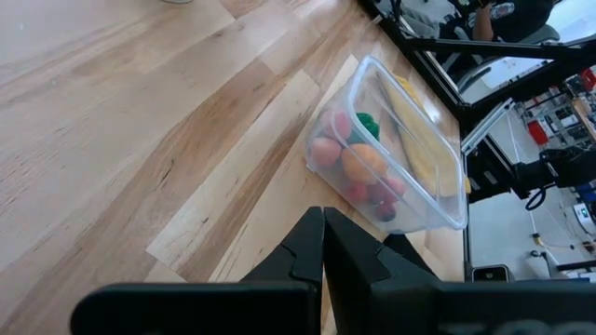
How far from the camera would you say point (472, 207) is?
Maybe 2.859 m.
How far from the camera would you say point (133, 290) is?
Maybe 0.033 m.
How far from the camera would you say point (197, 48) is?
Maybe 0.278 m.
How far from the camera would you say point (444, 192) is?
Maybe 0.335 m.
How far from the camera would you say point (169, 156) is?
Maybe 0.219 m.
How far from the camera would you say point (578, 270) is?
Maybe 3.273 m.
